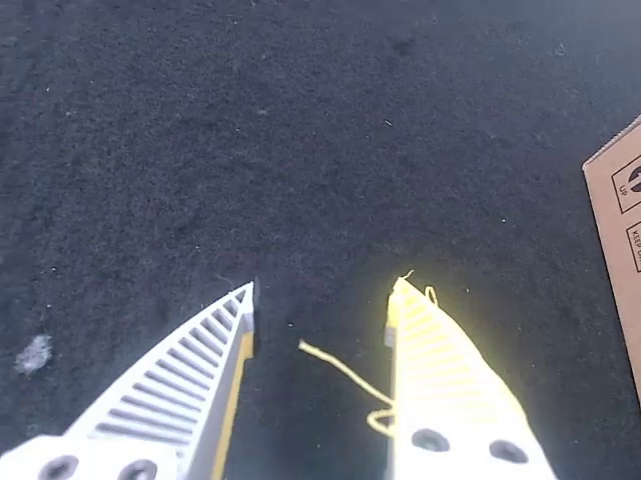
The camera is separated from the surface at (389, 295) by 19.4 cm.
The camera is separated from the cardboard box @ (618, 216) by 21.9 cm.
The camera is separated from the surface at (94, 387) by 15.5 cm.
The camera is separated from the surface at (192, 422) by 8.4 cm.
The camera is separated from the surface at (468, 386) by 9.1 cm.
The camera is separated from the surface at (314, 415) by 16.6 cm.
